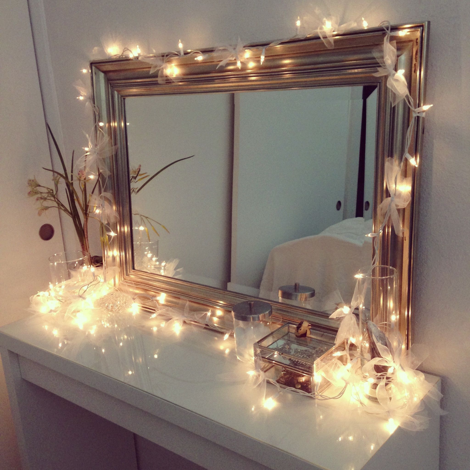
**Question:** Looking at this photo, what's the depth of the mirror glass at (x=255, y=189)?
**Answer:** 164 centimetres

**Question:** Looking at this photo, what's the depth of the clear glass cylinder vase at (x=378, y=303)?
**Answer:** 147 centimetres

**Question:** Looking at this photo, what's the depth of the glass jar with metal lid at (x=250, y=326)?
**Answer:** 159 centimetres

